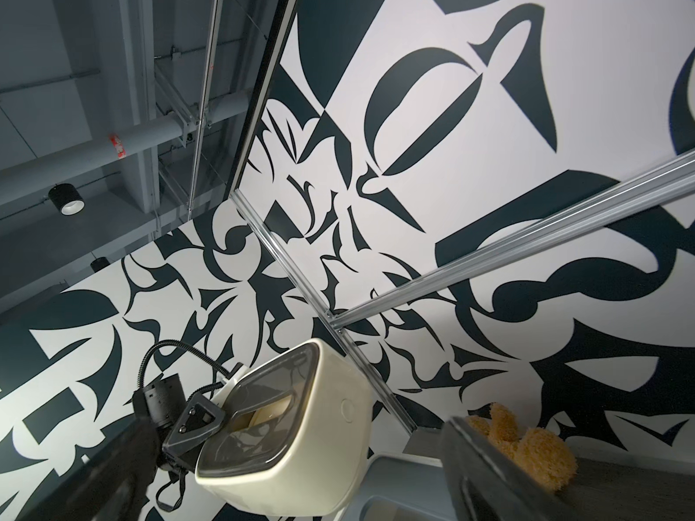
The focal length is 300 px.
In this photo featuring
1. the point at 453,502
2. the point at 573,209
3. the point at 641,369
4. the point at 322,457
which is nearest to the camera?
the point at 453,502

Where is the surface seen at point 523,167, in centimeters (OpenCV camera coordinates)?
(24.7, -12.4, 47.0)

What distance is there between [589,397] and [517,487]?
2.254 feet

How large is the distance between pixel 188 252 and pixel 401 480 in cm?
77.2

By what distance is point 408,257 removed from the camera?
0.683m

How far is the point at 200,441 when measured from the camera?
0.312 metres

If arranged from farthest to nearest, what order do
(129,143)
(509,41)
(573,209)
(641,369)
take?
(129,143), (641,369), (573,209), (509,41)

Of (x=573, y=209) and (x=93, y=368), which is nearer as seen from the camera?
(x=573, y=209)

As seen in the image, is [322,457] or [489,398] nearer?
[322,457]

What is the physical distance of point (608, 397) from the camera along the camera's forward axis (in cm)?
58.5

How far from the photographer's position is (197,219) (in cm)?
86.8

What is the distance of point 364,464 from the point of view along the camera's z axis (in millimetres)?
230

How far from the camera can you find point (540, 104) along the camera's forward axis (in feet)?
1.387

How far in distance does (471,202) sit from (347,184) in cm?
25.8

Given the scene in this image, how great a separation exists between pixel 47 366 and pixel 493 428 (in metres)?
0.978

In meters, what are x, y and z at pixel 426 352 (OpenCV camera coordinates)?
(0.197, 0.225, 0.812)

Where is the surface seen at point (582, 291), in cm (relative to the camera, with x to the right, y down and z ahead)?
(35.7, 4.6, 52.1)

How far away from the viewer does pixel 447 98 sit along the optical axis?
478 millimetres

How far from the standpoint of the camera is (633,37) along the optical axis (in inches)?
13.94

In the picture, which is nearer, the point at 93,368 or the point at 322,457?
the point at 322,457

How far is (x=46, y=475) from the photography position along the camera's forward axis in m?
0.518

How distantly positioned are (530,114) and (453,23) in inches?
6.03

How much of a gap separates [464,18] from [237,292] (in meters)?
0.768
